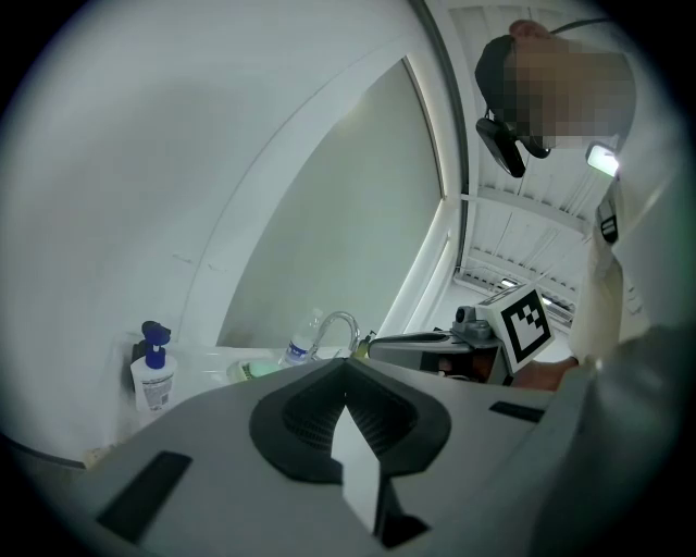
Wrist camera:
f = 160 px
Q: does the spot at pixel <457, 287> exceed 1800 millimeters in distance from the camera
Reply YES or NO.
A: YES
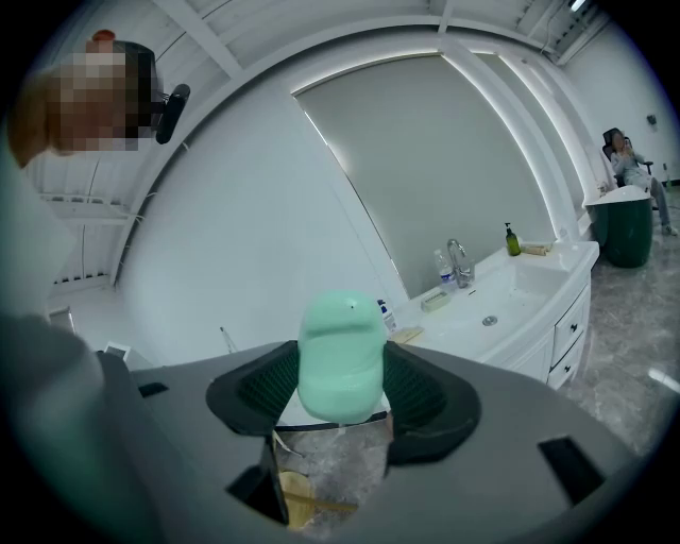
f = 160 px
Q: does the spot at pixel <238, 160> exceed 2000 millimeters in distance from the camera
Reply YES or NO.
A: NO
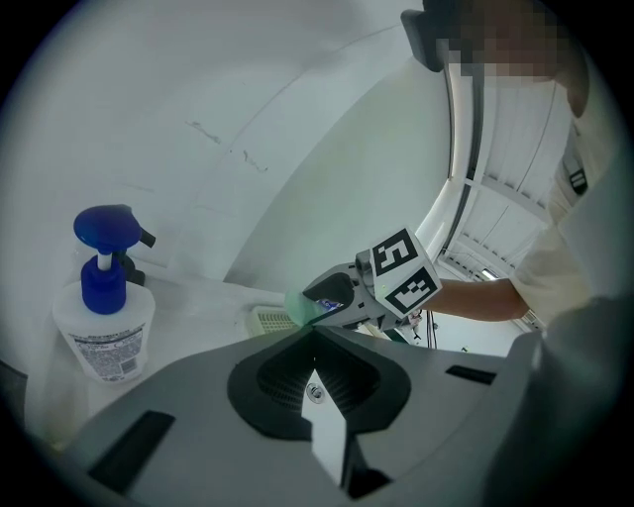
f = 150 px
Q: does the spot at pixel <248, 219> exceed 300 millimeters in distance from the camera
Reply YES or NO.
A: NO
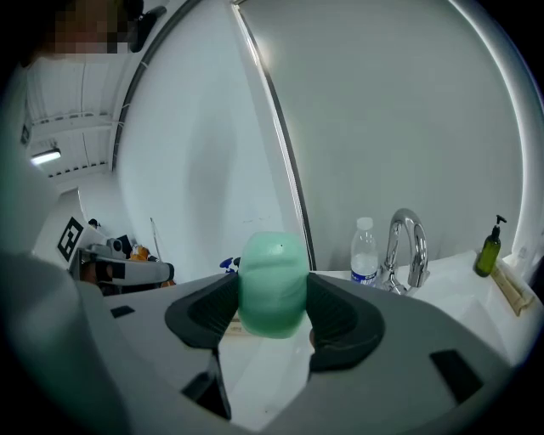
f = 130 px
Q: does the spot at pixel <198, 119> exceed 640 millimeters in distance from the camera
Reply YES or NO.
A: NO
